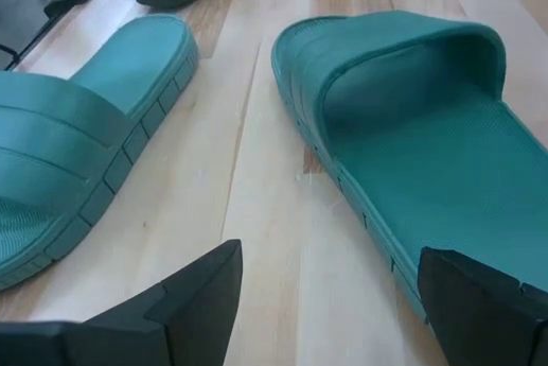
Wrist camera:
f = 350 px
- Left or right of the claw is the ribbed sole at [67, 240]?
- left
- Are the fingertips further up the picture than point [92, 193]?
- no
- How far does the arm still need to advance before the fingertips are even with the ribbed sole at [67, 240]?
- 7.6 cm
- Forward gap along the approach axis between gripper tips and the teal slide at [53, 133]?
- 9.3 cm
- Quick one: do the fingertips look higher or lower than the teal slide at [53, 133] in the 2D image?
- lower
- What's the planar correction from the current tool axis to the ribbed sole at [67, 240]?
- 14.1 cm to the left, 3.8 cm down
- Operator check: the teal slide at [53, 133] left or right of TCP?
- left
